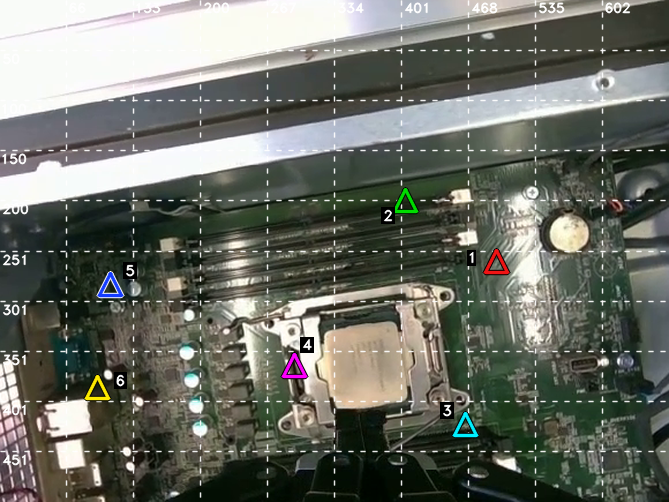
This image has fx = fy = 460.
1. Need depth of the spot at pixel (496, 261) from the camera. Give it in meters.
Approximately 0.240 metres.
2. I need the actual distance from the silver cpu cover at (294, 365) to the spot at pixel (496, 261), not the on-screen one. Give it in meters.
Approximately 0.119 metres.
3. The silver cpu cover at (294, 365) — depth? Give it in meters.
Approximately 0.241 metres.
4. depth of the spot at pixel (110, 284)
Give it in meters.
Approximately 0.248 metres.
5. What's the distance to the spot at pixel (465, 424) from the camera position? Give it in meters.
Approximately 0.243 metres.
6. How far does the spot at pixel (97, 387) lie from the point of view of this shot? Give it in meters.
Approximately 0.234 metres.
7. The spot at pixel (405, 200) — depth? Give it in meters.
Approximately 0.239 metres.
